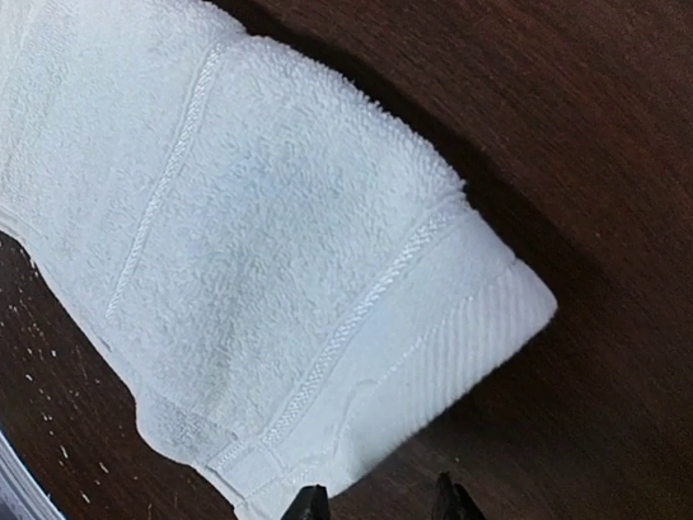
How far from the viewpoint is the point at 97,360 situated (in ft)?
0.521

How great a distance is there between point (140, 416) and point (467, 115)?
0.467ft

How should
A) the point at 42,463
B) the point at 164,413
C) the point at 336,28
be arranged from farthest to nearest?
1. the point at 42,463
2. the point at 164,413
3. the point at 336,28

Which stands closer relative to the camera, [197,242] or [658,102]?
[658,102]

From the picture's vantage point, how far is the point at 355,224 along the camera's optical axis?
0.096 meters

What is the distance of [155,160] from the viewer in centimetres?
11.6

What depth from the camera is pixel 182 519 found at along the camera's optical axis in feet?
0.535

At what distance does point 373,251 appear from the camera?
0.095 meters

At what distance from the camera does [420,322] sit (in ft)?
0.279

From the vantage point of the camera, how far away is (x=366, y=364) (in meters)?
0.094

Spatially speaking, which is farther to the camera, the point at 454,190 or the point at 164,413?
the point at 164,413

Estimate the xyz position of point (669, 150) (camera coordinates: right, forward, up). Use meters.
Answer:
(0.073, 0.077, 0.026)

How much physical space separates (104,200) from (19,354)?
0.141 metres

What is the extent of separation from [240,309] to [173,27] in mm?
84

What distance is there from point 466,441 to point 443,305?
5.0 centimetres

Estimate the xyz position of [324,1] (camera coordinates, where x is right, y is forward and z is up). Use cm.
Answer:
(-0.7, 9.8, 6.7)

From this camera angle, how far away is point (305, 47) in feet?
0.337

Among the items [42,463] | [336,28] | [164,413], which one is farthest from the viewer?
[42,463]

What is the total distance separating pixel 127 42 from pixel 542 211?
0.131 metres

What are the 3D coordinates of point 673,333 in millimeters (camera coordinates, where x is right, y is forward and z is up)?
(79, 83, -18)

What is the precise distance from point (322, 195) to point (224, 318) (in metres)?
0.046

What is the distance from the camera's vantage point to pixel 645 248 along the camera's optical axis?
0.272 ft

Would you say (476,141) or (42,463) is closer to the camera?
(476,141)
